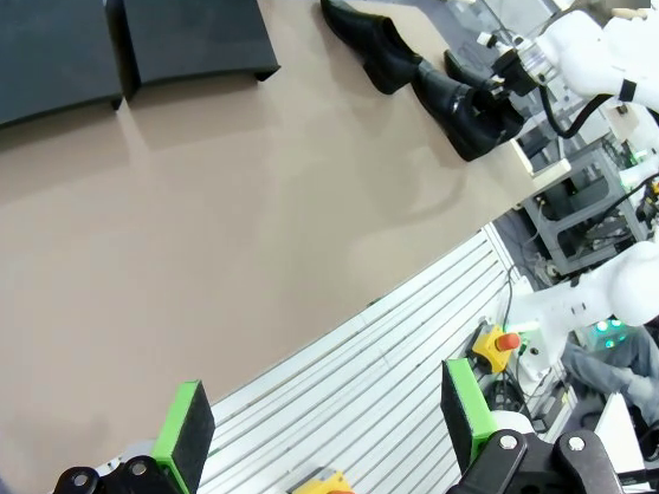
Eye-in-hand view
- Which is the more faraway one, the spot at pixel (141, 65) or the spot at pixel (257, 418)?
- the spot at pixel (257, 418)
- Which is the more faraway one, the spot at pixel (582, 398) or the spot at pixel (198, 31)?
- the spot at pixel (582, 398)
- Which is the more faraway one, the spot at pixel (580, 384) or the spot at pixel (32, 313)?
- the spot at pixel (580, 384)
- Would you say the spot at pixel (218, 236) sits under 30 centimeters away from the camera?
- no
